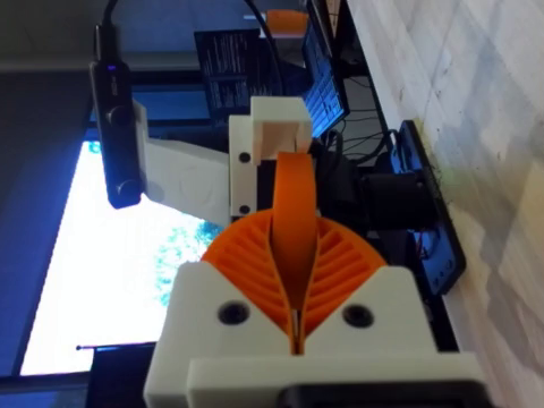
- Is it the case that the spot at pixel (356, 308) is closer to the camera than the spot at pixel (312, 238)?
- Yes.
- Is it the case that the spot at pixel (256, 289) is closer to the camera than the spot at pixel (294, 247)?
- Yes.
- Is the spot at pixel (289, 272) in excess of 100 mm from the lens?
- Yes.
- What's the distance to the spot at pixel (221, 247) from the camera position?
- 142 mm.
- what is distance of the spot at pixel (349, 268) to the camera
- 132 mm.
